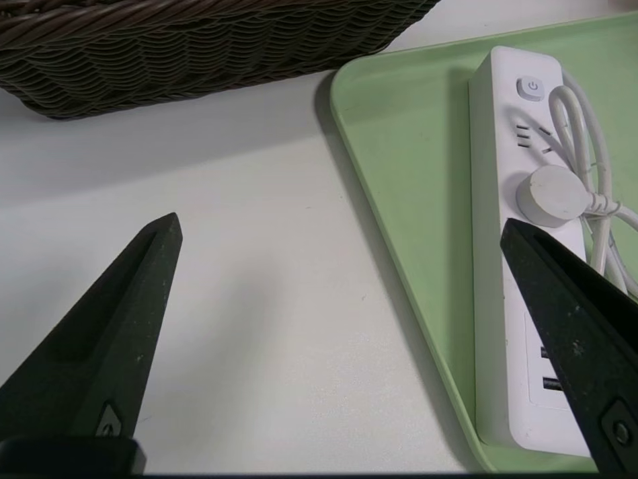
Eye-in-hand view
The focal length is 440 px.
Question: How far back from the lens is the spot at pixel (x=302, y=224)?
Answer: Close to 25.2 cm.

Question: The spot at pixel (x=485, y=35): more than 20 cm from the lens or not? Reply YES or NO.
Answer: YES

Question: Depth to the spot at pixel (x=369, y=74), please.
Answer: Looks like 29.5 cm.

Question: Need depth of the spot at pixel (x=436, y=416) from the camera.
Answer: I'd say 22.4 cm.

